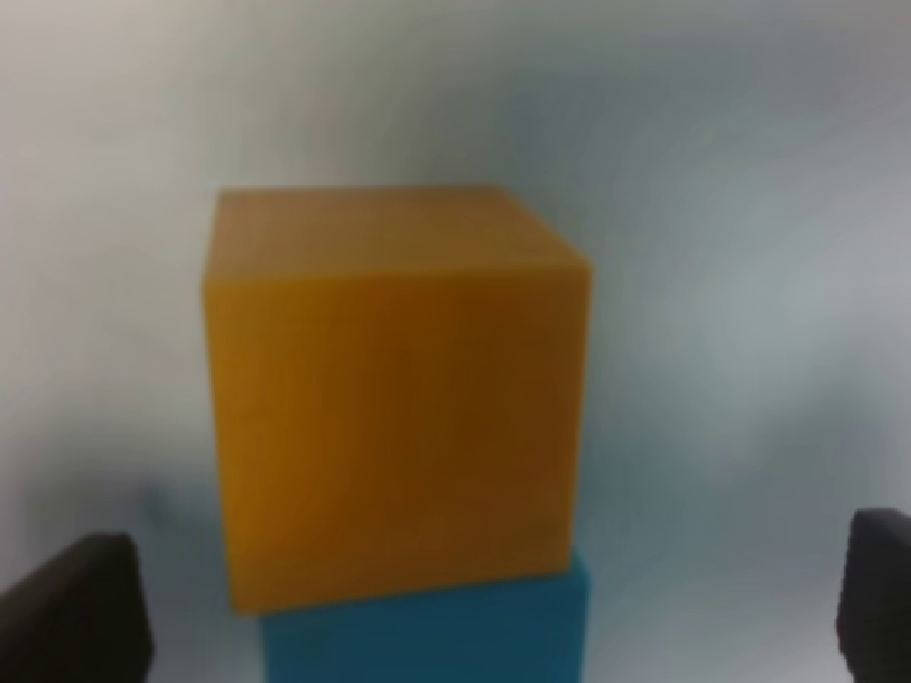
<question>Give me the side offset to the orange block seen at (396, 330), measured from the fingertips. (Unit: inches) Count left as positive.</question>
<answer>+0.4</answer>
